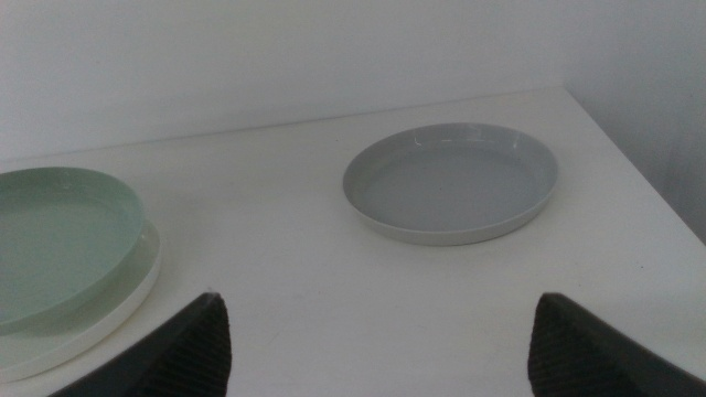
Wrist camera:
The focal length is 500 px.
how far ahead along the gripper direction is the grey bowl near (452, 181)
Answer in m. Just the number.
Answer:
0.329
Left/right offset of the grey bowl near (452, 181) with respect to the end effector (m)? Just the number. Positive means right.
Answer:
0.082
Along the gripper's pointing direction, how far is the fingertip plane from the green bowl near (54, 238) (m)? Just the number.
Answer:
0.311
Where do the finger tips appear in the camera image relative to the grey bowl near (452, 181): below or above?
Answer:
below
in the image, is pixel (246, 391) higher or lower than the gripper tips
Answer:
lower
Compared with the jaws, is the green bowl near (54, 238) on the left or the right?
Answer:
left
